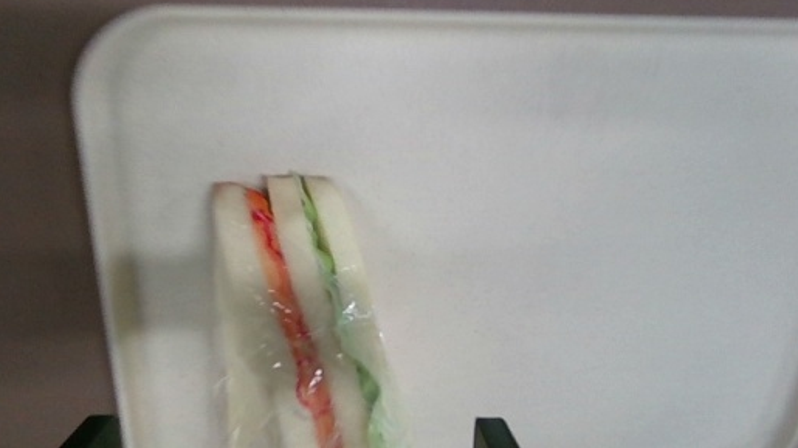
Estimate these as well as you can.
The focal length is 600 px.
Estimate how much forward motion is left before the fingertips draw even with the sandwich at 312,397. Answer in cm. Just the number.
3.5
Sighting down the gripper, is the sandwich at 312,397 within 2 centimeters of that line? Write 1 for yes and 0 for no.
1
